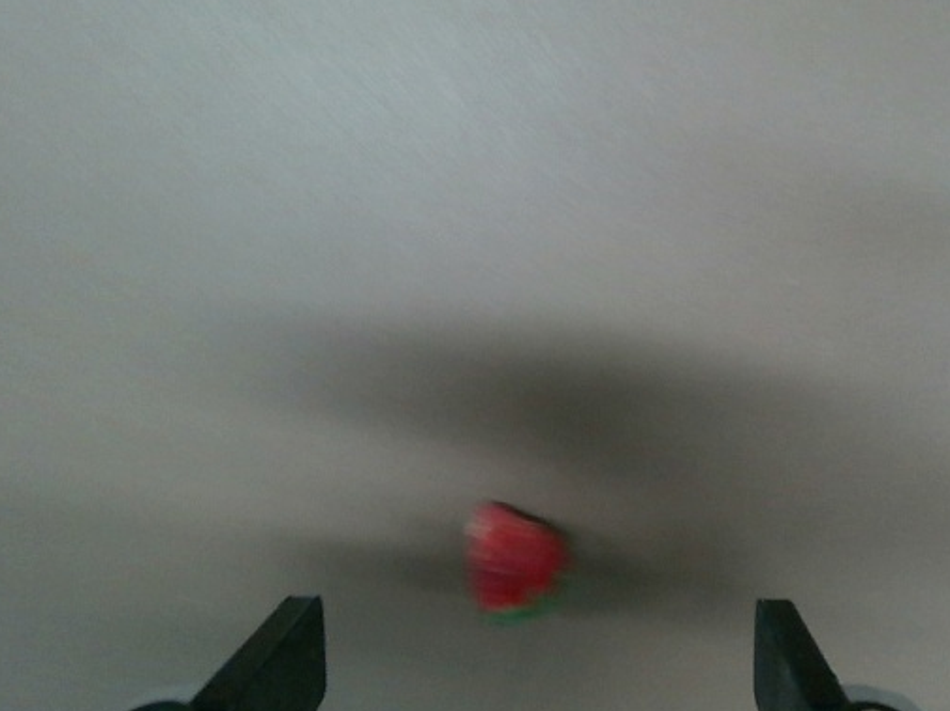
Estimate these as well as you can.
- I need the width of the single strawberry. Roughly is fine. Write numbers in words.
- four centimetres
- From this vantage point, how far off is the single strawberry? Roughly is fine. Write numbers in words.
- twenty-four centimetres
